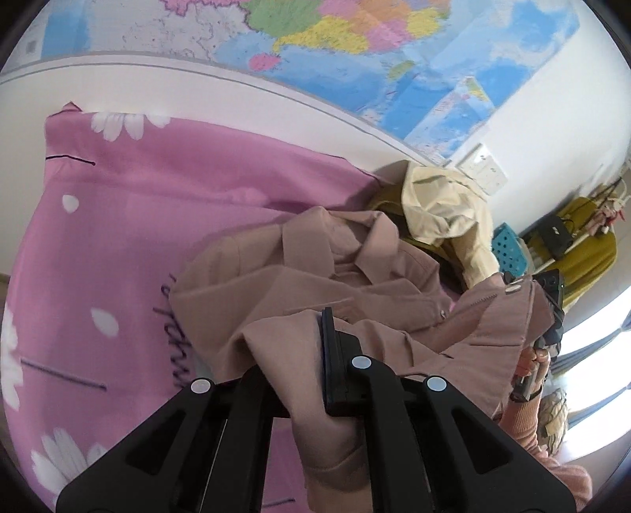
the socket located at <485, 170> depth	473 mm.
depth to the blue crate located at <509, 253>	769 mm.
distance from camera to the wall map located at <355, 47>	224 mm.
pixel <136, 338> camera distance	177 mm.
